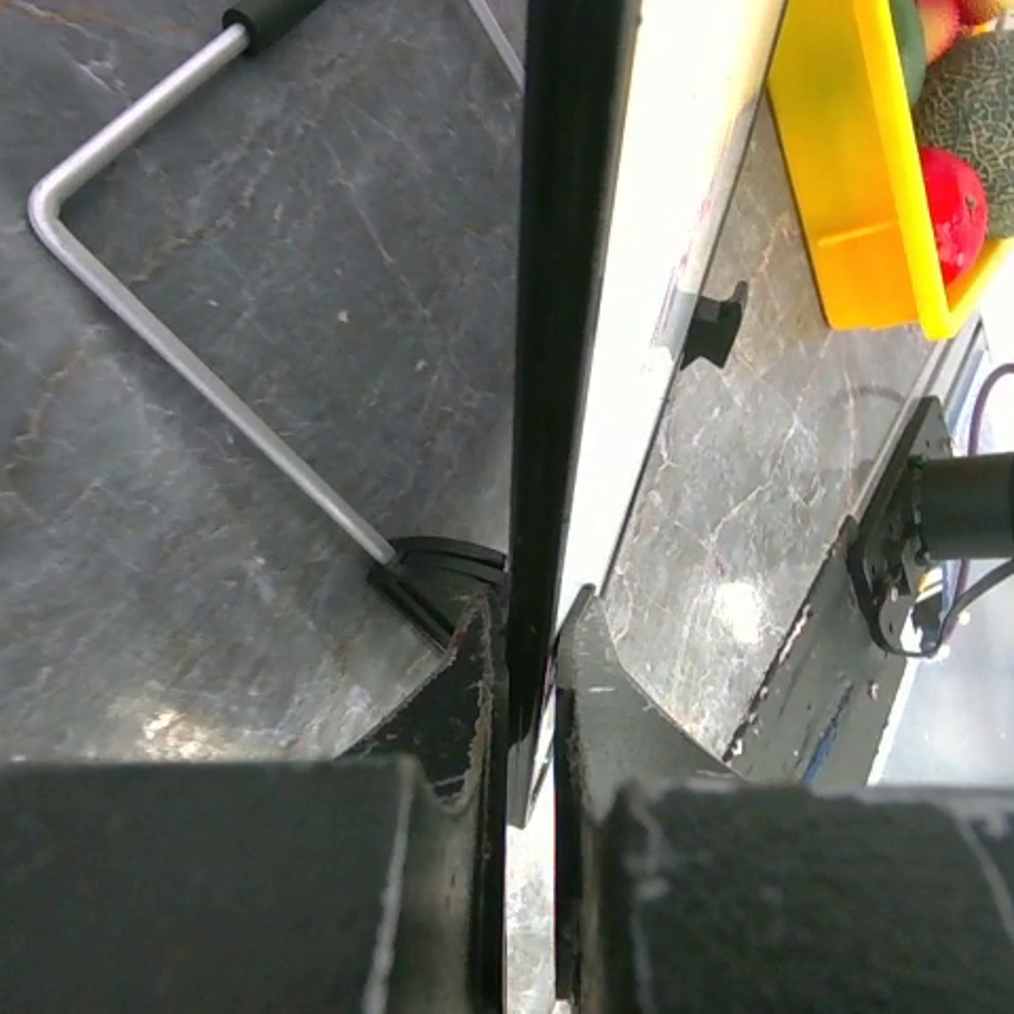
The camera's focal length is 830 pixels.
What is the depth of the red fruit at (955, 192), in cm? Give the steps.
Real span ≈ 5.7 cm
Endpoints: (947, 152), (970, 266)
Apparent span = sqrt((970 - 947)^2 + (266 - 152)^2) = 116 px
Distance = focal length * real span / apparent span = 830 * 5.7 / 116 = 40.8 cm
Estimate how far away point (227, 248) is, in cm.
18.1
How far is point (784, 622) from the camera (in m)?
0.38
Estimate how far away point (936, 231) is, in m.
0.40
